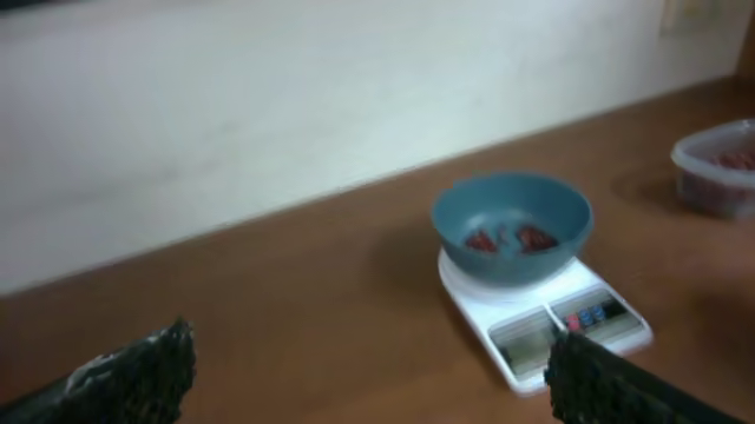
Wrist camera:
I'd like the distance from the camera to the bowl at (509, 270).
37.4 cm
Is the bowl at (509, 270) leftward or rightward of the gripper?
Right
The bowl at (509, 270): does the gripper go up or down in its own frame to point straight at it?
Down
